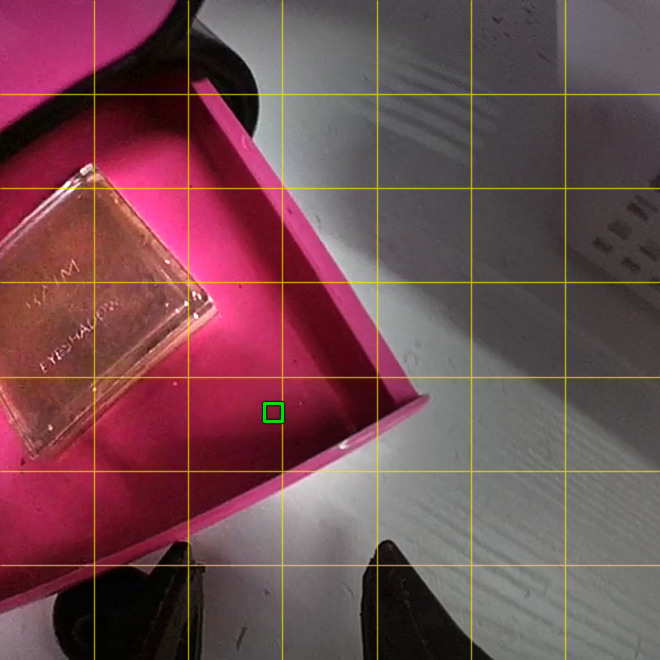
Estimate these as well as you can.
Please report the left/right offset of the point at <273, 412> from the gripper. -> left: 0.3 cm
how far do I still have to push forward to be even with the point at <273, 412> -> approx. 3.4 cm
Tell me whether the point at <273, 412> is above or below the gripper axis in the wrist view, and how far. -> up: 1.7 cm
